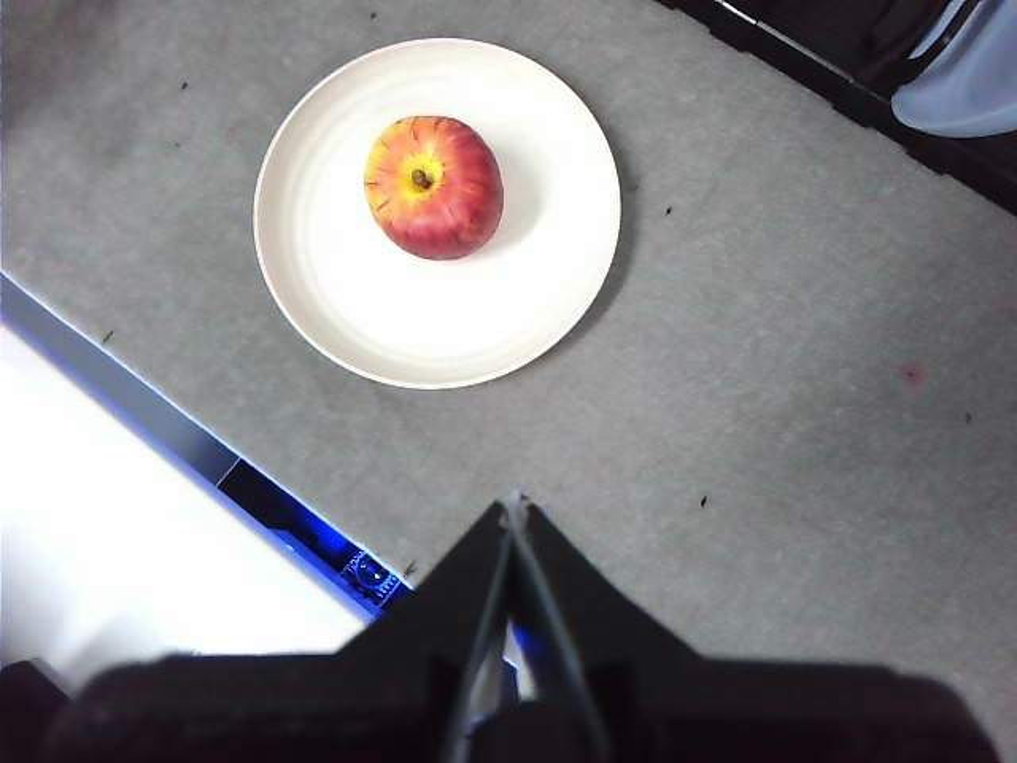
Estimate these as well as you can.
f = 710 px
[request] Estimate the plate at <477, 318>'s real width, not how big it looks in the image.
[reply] About 20.0 cm
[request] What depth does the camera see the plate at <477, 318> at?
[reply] About 39.7 cm
